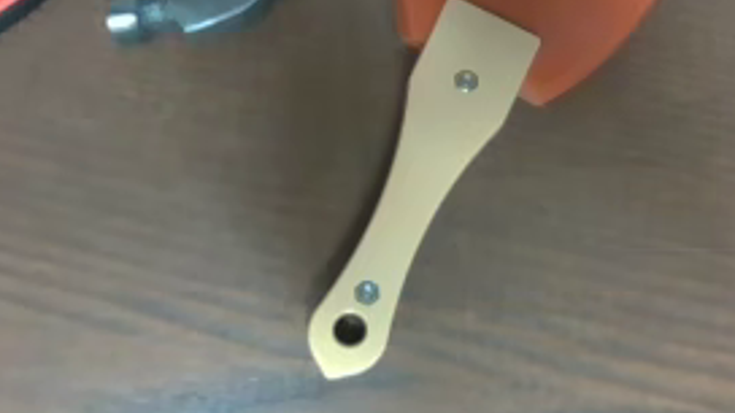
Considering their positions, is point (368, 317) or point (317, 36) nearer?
point (368, 317)

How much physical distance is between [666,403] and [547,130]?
0.334ft

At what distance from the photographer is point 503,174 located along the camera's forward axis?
0.30 m

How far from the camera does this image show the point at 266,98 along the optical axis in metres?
0.30

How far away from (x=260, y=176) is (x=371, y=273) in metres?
0.05

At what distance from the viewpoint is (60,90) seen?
29.8cm

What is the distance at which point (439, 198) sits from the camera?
0.923 ft

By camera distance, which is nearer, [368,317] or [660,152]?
[368,317]

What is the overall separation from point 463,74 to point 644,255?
0.09 m

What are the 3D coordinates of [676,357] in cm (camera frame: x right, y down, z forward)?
(10.6, 5.2, 28.9)

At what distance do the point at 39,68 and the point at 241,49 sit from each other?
6.5 centimetres

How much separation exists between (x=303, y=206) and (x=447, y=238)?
0.05 meters

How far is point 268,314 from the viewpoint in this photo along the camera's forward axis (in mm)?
289

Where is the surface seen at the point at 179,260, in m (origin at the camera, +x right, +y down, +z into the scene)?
(-0.060, 0.018, 0.291)

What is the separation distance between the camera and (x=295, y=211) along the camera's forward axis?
0.29 meters

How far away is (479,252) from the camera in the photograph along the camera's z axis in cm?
29.3

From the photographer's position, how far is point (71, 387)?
11.22 inches

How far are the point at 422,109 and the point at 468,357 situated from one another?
0.272 ft

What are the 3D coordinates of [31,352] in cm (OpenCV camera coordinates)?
(-10.5, 4.6, 28.6)

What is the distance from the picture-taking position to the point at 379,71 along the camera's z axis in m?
0.30
